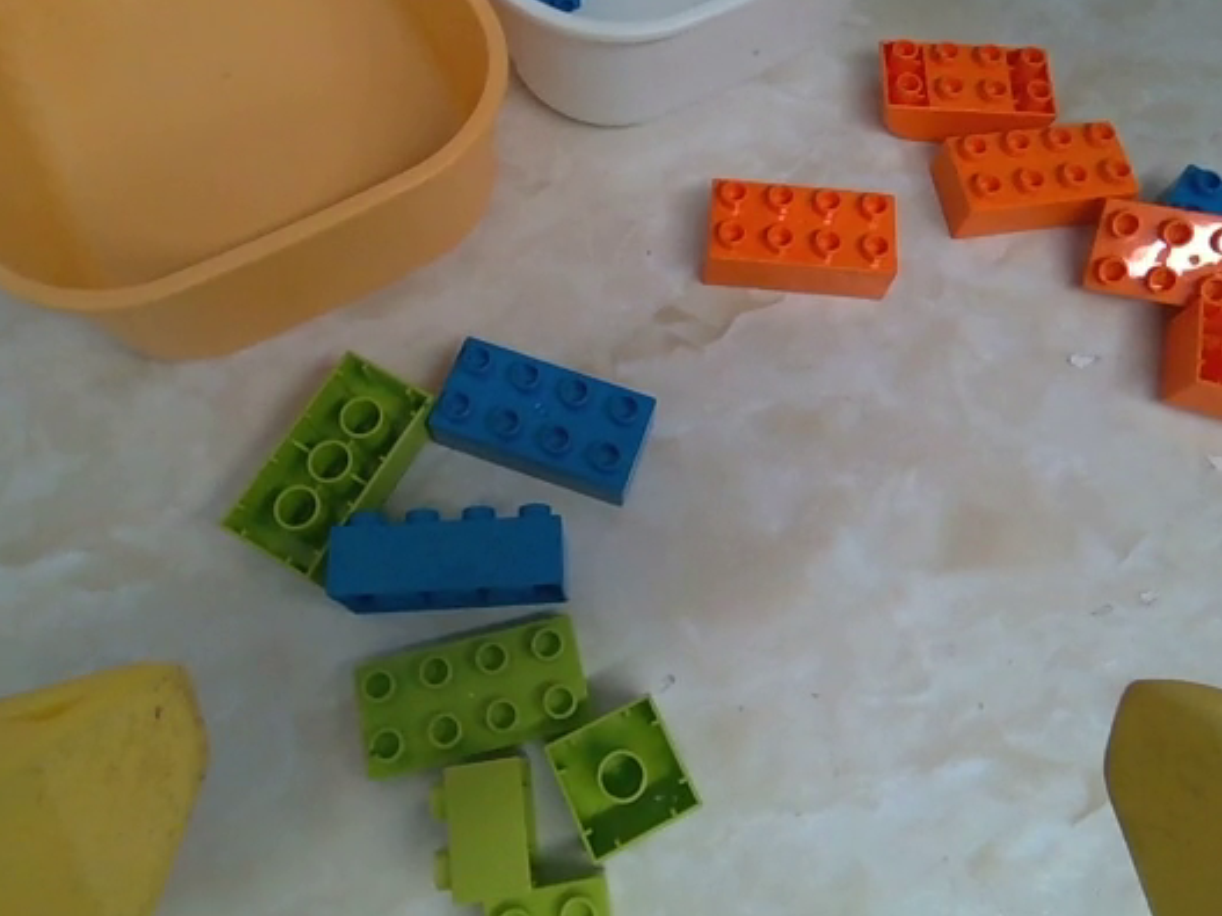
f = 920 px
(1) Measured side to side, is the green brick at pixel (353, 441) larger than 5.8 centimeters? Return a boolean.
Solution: False
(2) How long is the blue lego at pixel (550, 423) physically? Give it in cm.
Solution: 6.2 centimeters.
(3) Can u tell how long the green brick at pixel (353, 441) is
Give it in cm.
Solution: 6.2 centimeters.
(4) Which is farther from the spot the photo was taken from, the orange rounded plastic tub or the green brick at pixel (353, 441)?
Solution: The orange rounded plastic tub.
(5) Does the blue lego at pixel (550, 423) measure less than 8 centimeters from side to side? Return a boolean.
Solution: True
